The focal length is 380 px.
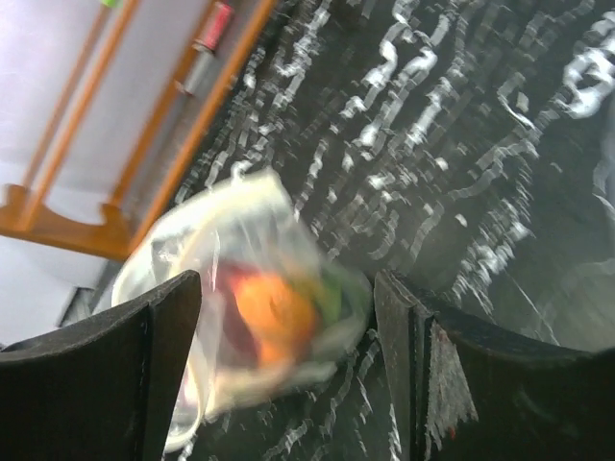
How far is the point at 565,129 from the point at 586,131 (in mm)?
11

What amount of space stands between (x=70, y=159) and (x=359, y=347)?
0.573 metres

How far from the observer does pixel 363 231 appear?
31.2cm

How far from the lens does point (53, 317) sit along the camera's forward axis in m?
0.718

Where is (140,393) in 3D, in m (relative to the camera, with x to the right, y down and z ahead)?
(-0.042, 0.040, 0.094)

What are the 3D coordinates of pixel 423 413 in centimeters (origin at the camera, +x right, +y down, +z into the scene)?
(2.9, 4.6, 9.5)

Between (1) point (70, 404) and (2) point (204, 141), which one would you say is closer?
(1) point (70, 404)

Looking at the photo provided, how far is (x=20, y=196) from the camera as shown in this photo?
1.709 feet

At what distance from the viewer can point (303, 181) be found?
0.379 metres

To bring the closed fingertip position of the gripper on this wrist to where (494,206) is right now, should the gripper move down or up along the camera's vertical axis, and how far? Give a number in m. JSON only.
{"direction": "up", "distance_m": 0.035}

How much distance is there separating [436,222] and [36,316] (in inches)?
29.67

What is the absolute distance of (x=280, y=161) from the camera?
0.413 meters

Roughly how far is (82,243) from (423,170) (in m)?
0.453

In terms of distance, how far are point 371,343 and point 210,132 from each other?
0.390 meters

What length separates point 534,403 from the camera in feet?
0.180

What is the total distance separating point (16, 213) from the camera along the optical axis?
475 mm

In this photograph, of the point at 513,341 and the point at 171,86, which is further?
the point at 171,86

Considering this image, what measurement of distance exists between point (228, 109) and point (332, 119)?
20.9 centimetres

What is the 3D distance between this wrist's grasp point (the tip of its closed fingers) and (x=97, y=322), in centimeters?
7.3

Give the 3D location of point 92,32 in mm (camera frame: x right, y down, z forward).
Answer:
(-295, -277, 512)

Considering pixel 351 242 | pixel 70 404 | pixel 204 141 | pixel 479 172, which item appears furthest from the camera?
pixel 204 141

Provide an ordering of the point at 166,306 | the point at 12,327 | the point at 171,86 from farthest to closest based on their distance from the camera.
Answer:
the point at 12,327 → the point at 171,86 → the point at 166,306

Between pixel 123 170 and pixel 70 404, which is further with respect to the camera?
pixel 123 170

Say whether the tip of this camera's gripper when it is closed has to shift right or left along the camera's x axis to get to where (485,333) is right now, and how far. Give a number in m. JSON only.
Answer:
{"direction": "right", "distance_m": 0.046}

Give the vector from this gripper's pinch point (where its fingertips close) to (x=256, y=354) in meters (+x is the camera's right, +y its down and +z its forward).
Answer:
(-0.020, 0.048, 0.051)

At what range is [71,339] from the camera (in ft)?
0.259

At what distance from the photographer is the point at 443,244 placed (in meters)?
0.263
